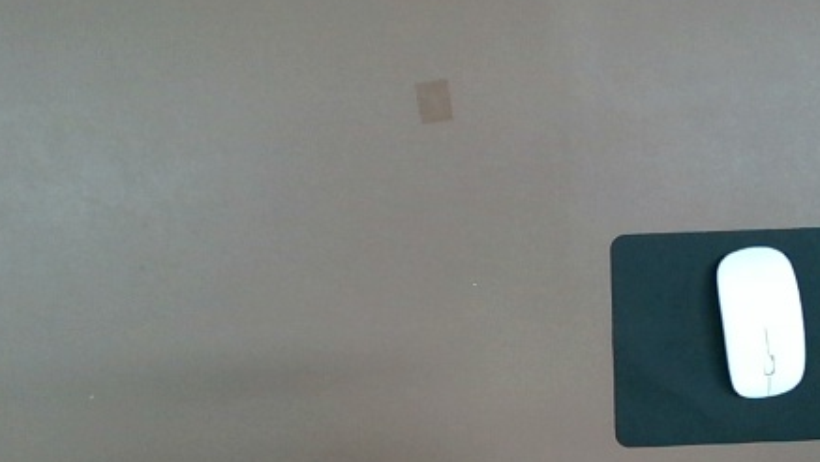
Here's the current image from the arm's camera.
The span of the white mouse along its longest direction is 4.3 inches.
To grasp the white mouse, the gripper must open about 2.3 inches.
